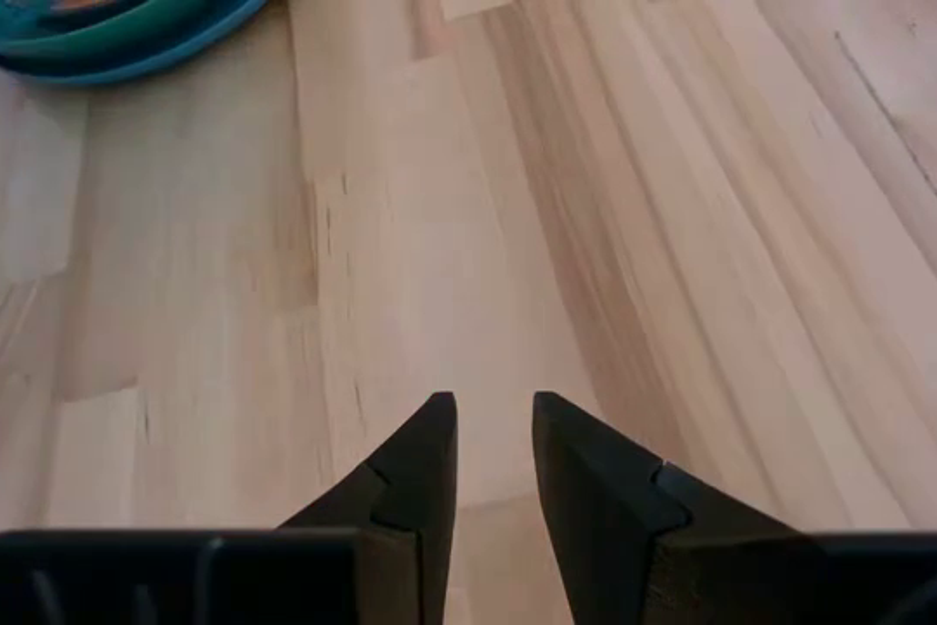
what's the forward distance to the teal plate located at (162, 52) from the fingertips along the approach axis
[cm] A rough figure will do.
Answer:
27 centimeters or so.
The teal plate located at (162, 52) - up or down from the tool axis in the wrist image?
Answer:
Up, as the camera sees it.
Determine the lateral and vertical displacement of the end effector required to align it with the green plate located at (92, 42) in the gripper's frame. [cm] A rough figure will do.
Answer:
22 centimeters left and 9 centimeters up.
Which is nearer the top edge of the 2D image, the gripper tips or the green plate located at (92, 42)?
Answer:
The green plate located at (92, 42) is nearer the top of the 2D image than the gripper tips.
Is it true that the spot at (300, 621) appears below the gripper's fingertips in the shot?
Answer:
Yes.
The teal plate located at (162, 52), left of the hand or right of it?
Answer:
Left.
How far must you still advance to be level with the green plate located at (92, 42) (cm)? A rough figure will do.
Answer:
About 26 centimeters along the axis.
